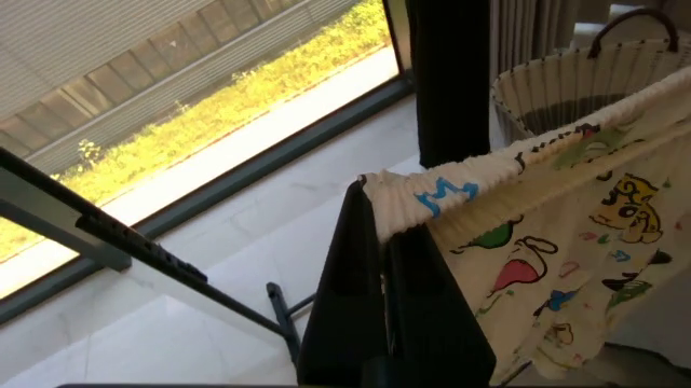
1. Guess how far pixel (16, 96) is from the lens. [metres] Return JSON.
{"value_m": 2.1}
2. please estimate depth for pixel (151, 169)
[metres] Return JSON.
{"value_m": 2.6}
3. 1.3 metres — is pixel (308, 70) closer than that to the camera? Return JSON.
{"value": false}
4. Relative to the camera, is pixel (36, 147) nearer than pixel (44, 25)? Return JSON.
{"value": false}
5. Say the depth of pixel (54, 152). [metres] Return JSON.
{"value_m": 2.3}
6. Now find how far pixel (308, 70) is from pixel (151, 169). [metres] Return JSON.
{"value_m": 1.4}
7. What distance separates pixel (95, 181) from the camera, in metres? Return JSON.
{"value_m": 2.5}
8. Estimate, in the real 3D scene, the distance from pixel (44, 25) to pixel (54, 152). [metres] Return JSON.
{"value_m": 0.8}
